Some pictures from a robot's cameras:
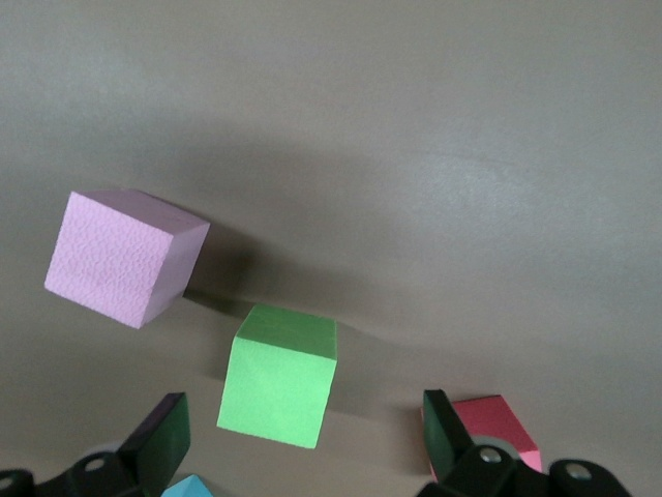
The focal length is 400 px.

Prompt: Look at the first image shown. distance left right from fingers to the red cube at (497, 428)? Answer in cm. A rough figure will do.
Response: right by 12 centimetres

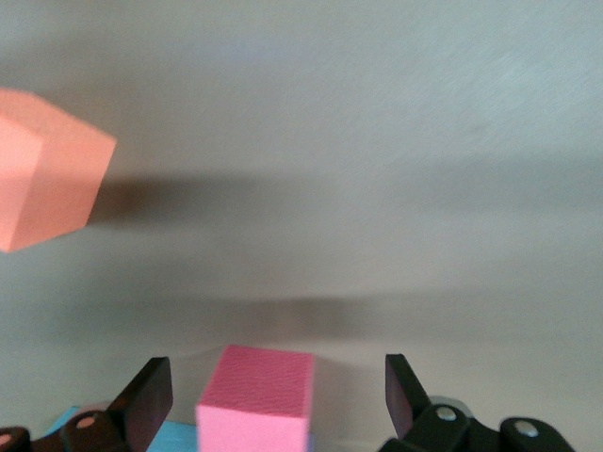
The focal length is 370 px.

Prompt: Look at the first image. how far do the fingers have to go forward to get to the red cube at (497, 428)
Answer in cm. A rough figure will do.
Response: 8 centimetres

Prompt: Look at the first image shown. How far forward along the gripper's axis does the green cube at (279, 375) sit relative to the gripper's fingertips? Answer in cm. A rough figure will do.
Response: 7 centimetres

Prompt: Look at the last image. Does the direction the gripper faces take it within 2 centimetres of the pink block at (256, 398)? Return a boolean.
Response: false

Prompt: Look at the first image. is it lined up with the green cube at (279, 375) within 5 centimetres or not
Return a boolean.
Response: true

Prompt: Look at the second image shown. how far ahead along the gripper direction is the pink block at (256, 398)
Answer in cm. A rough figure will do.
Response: 3 centimetres

